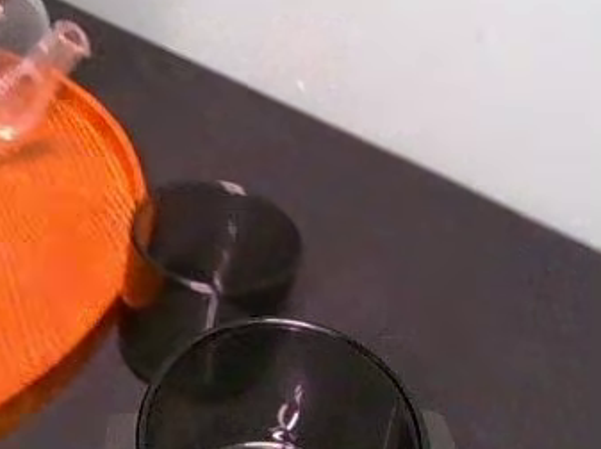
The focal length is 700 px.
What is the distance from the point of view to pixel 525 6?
396 millimetres

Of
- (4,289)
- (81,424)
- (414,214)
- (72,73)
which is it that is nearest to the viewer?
(81,424)

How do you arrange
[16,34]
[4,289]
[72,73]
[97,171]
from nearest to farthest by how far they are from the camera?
[4,289]
[16,34]
[97,171]
[72,73]

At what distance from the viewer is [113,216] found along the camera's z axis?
338mm

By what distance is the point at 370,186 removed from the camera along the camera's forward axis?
42.2cm

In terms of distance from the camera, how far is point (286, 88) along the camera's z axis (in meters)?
0.49

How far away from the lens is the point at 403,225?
396 mm

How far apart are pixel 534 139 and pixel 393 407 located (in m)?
0.28

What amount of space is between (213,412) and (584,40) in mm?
306

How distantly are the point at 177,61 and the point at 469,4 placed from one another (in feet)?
0.69

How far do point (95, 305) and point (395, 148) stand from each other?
0.820ft

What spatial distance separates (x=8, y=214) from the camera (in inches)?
12.71

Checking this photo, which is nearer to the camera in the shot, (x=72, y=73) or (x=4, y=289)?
(x=4, y=289)

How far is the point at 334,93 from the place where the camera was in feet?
1.56

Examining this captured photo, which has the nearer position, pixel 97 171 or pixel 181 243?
pixel 181 243

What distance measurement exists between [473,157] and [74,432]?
0.986ft

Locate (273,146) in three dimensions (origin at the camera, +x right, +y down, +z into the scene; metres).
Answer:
(-0.017, -0.048, 0.435)

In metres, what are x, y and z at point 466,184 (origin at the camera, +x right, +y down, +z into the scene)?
(0.105, -0.026, 0.458)

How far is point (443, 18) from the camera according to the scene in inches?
16.52

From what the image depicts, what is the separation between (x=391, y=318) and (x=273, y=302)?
0.10m

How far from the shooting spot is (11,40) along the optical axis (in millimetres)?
321

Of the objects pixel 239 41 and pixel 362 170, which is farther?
pixel 239 41

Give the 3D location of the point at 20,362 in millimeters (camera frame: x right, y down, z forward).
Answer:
(-105, 52, 257)
